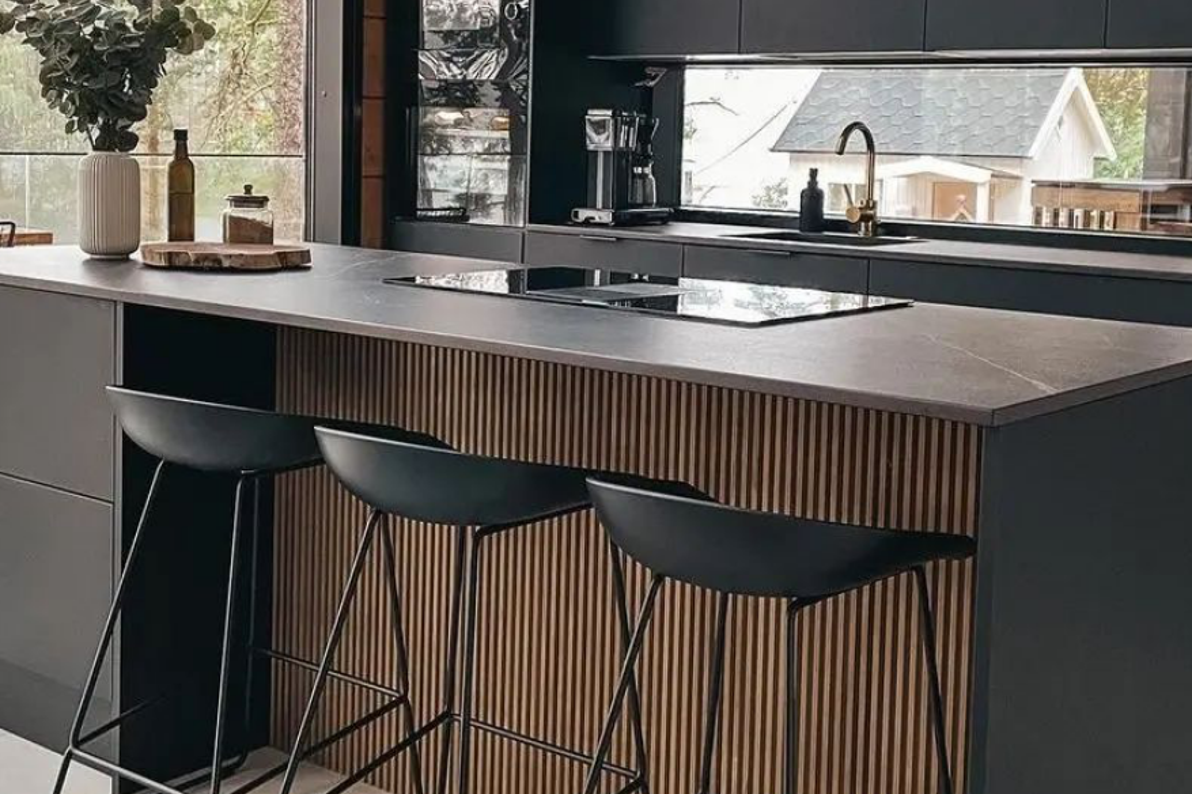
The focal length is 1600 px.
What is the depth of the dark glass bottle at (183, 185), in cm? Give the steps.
Edge pixels: (181, 128), (180, 243)
Physical span ≈ 24.9 cm
Span in pixels = sqrt((181 - 180)^2 + (243 - 128)^2) = 115 px
Depth = focal length * physical span / span in pixels = 1600 * 24.9 / 115 = 346.4 cm
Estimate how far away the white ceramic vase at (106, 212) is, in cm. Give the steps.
Edge pixels: (110, 151), (109, 261)
Physical span ≈ 23.3 cm
Span in pixels = sqrt((110 - 109)^2 + (261 - 151)^2) = 110 px
Depth = focal length * physical span / span in pixels = 1600 * 23.3 / 110 = 338.9 cm
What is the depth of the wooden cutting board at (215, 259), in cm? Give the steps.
Edge pixels: (140, 257), (312, 259)
Physical span ≈ 34.5 cm
Span in pixels = sqrt((312 - 140)^2 + (259 - 257)^2) = 172 px
Depth = focal length * physical span / span in pixels = 1600 * 34.5 / 172 = 320.9 cm
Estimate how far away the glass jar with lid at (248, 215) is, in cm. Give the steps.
Edge pixels: (249, 185), (249, 244)
Physical span ≈ 12.7 cm
Span in pixels = 244 - 185 = 59 px
Depth = focal length * physical span / span in pixels = 1600 * 12.7 / 59 = 344.4 cm
